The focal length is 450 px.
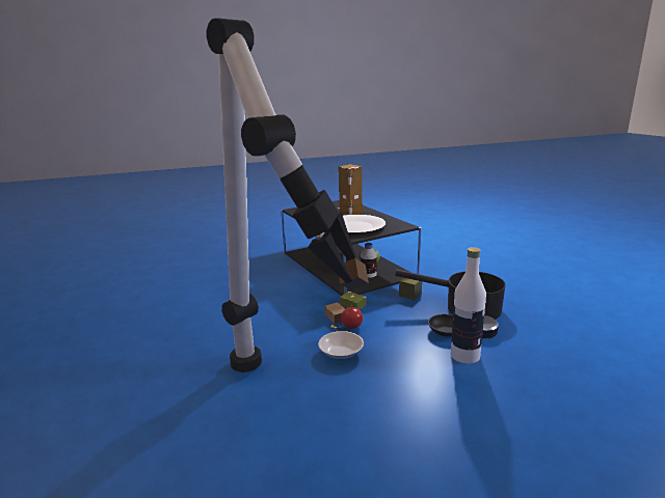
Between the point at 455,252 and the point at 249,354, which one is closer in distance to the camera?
the point at 249,354

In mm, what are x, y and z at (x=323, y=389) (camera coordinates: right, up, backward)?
(-21, -339, -1090)

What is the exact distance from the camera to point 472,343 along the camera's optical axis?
3.776 feet

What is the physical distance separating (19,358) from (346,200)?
115.7 centimetres

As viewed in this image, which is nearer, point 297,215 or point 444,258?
point 297,215

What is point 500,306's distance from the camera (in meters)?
1.376

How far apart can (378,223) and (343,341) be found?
20.47 inches

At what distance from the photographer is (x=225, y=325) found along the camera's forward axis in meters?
1.396

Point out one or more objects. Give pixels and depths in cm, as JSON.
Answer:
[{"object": "cube", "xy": [355, 274], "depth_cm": 82.2}, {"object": "bottle", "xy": [469, 312], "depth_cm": 112.1}, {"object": "box", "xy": [352, 300], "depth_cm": 145.8}]

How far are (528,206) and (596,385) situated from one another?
5.361 feet

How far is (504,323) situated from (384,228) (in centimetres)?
50.8

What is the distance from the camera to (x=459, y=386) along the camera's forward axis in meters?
1.086

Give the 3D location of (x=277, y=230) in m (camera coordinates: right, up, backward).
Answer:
(-0.273, 0.091, -2.269)

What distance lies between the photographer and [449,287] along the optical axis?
141.6 cm

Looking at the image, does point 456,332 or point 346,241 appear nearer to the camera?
point 346,241

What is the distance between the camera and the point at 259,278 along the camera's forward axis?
172.2 centimetres

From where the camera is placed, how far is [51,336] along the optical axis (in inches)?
53.70

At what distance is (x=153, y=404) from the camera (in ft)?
3.477
